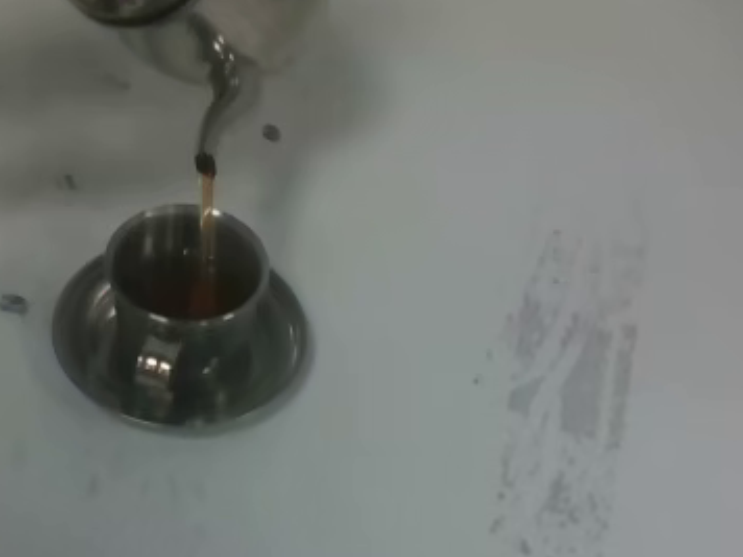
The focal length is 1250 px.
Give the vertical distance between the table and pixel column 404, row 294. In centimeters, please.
It's 0.0 cm up.
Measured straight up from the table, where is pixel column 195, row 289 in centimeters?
Its height is 2.1 cm.
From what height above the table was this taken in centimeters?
It's 35.5 cm up.
